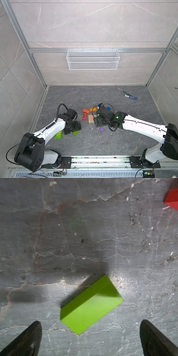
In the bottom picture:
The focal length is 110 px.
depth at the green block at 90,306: 4.3 inches
